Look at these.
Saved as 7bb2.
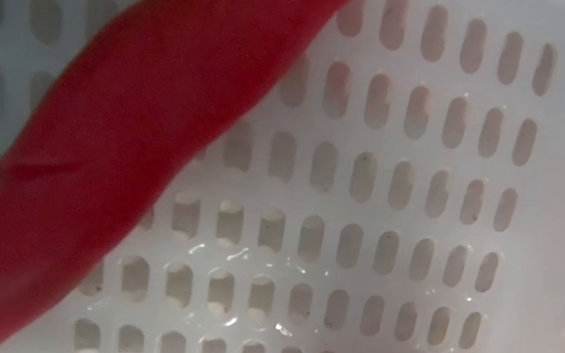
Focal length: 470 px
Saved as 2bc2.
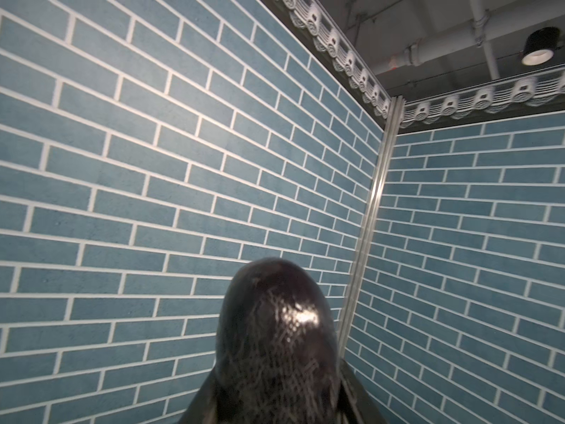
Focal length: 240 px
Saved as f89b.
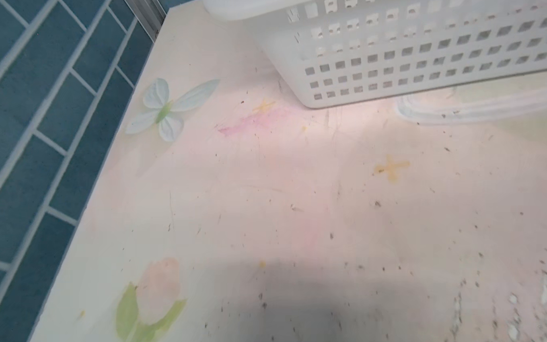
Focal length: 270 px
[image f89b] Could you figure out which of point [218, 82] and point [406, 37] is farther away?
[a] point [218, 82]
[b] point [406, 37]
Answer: a
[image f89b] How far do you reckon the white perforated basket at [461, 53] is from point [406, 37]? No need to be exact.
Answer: 4 centimetres
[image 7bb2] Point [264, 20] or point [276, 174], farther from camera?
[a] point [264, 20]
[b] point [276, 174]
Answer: b
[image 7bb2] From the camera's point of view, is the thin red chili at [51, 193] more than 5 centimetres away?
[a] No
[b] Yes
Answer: b
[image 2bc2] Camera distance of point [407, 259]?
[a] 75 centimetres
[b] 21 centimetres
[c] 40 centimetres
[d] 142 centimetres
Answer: a
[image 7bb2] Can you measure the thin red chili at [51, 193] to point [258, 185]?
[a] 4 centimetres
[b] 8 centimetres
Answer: a
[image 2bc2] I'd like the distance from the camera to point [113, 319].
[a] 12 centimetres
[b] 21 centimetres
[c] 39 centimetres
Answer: c
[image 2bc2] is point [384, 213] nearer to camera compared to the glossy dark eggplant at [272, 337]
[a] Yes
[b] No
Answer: b
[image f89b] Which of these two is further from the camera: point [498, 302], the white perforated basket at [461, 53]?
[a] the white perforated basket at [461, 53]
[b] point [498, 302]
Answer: a
